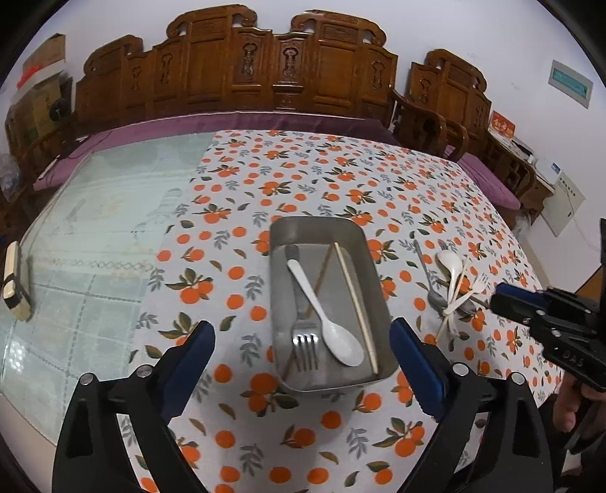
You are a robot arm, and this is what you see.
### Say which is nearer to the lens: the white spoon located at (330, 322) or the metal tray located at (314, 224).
white spoon

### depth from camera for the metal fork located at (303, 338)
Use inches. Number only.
9.5

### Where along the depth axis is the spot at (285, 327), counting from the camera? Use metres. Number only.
0.259

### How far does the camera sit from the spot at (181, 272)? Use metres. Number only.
0.287

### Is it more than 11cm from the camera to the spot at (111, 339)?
yep

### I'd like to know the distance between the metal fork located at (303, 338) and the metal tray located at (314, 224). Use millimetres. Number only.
150

